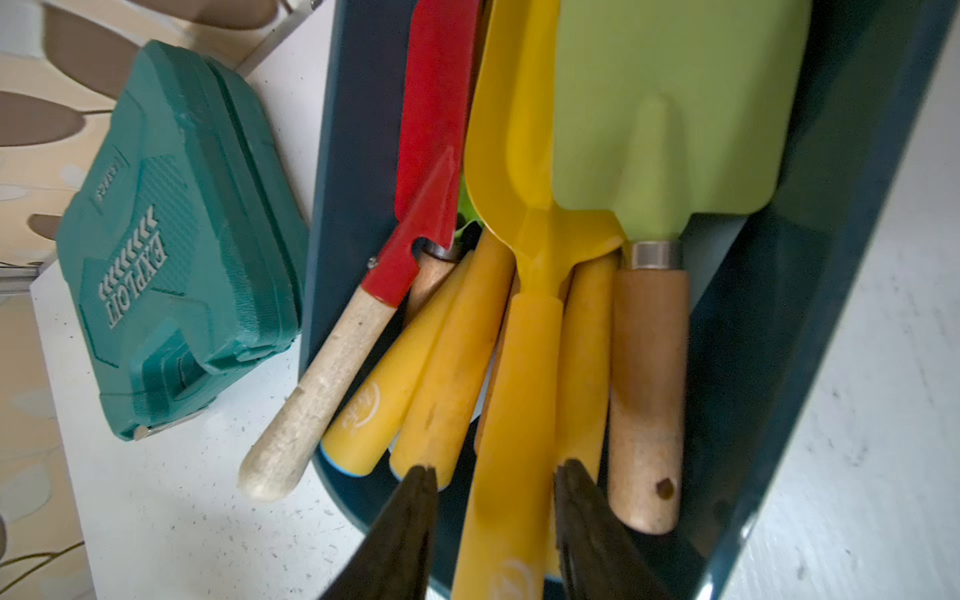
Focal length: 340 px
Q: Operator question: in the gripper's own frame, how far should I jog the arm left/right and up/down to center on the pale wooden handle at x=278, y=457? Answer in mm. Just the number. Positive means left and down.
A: (+84, +26)
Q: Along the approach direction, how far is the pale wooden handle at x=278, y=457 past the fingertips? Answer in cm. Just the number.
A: 2.9
